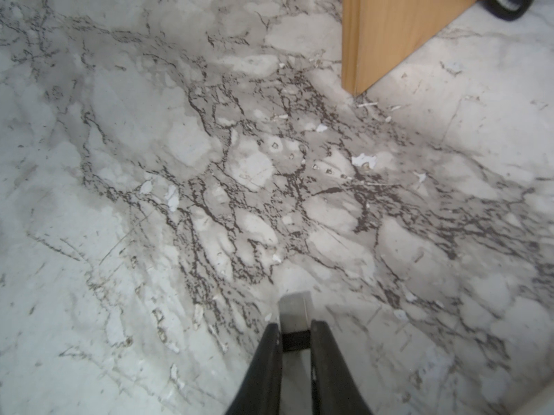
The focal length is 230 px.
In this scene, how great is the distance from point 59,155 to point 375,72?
19.4cm

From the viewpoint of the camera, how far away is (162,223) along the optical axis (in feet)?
0.414

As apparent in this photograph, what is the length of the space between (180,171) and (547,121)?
19.7 centimetres

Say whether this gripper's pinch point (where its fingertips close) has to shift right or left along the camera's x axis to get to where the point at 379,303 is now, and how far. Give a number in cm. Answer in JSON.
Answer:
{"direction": "right", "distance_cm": 3.8}

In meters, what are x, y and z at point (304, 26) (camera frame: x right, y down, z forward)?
(0.019, -0.115, 0.157)

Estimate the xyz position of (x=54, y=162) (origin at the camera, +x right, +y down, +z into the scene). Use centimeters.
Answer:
(-13.4, -2.6, 14.9)

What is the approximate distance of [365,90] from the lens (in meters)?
0.134

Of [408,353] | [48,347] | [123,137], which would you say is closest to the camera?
[408,353]

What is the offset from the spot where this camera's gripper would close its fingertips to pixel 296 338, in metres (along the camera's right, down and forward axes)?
(0.002, 0.001, 0.002)

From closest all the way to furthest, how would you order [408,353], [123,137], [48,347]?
[408,353] → [48,347] → [123,137]

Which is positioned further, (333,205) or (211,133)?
(211,133)

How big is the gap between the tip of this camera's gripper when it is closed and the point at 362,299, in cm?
3.4

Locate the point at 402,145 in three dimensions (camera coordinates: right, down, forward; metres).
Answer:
(0.067, -0.031, 0.120)

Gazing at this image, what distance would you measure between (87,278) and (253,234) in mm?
86

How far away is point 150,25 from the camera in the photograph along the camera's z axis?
17.9 centimetres

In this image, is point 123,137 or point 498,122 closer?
point 498,122

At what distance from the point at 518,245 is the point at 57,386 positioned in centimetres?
21.2

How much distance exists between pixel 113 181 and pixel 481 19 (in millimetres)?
243

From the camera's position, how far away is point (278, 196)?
121 mm

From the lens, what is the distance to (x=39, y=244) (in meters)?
0.133

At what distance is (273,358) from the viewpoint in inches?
3.05

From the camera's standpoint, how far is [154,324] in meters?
0.111

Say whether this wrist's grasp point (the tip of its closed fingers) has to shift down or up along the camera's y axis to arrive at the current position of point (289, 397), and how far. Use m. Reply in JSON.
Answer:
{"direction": "down", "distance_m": 0.021}

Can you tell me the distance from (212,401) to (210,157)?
0.108m

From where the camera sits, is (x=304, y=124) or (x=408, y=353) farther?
(x=304, y=124)

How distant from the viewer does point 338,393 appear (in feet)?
0.202

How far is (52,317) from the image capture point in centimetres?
11.9
